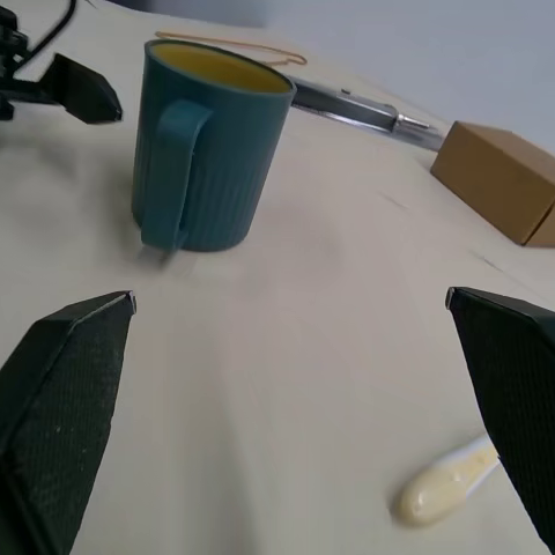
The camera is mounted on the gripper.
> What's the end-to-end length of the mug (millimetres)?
110 millimetres
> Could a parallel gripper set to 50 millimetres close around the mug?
no
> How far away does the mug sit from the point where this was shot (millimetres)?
197 millimetres
